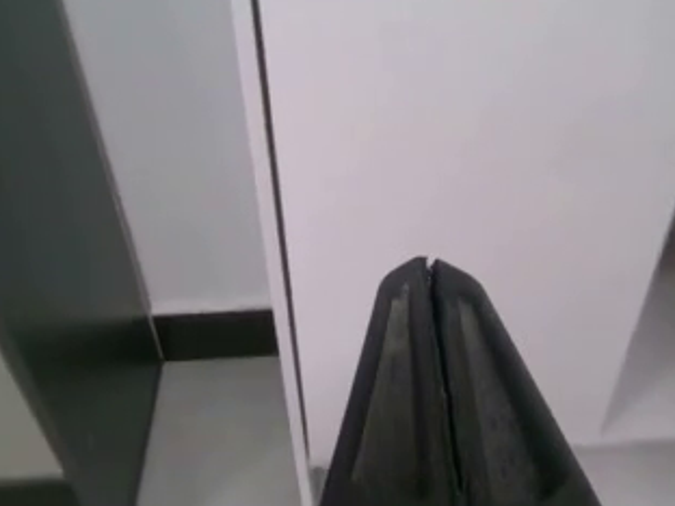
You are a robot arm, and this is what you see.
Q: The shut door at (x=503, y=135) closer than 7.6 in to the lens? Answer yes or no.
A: no
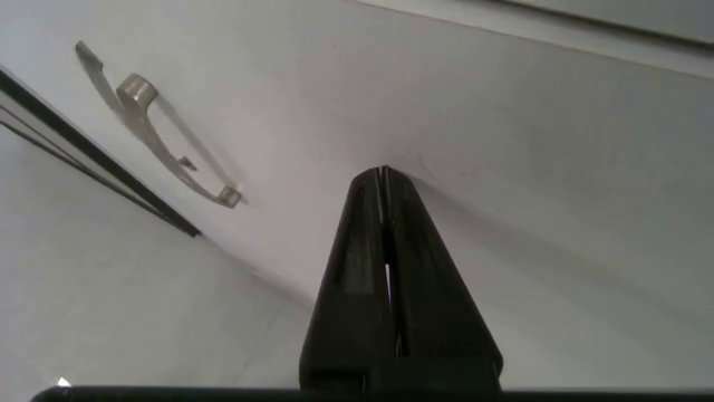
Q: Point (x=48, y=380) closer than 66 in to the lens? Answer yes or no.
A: yes
